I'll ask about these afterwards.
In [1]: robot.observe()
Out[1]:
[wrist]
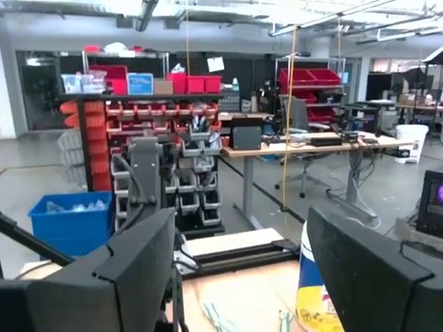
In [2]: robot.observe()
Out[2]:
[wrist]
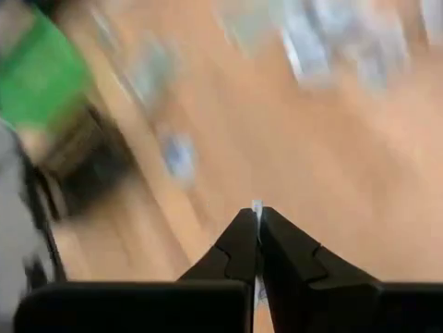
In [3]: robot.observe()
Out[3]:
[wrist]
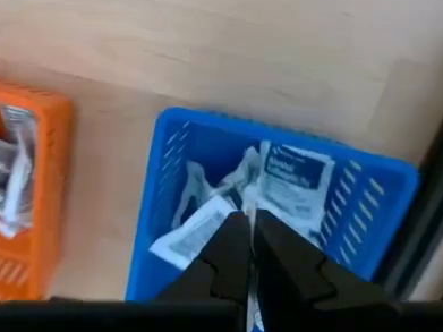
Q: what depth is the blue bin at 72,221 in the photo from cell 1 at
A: Approximately 210cm.
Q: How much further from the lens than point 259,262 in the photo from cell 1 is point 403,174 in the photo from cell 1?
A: That's about 331cm.
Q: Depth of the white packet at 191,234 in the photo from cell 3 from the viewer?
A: The white packet at 191,234 in the photo from cell 3 sits about 19cm away.
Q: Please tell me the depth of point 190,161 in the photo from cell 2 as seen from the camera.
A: Roughly 36cm from the viewpoint.
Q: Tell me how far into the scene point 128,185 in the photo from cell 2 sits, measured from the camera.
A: 40cm from the camera.
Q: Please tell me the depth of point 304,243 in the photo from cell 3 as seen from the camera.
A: I'd say 8cm.
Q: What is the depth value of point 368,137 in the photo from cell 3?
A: Around 20cm.
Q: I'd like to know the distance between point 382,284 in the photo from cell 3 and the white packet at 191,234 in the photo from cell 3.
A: I'd say 12cm.
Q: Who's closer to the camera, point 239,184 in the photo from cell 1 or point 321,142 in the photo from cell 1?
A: That's point 321,142 in the photo from cell 1.
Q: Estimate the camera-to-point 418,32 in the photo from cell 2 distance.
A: Depth: 27cm.
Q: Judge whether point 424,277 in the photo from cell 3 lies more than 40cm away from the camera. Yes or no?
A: no
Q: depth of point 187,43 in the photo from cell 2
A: Close to 40cm.
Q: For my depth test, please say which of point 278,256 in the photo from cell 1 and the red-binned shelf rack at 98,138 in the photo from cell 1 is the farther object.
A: The red-binned shelf rack at 98,138 in the photo from cell 1, it's more distant.
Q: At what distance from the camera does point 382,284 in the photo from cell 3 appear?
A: I'd say 22cm.
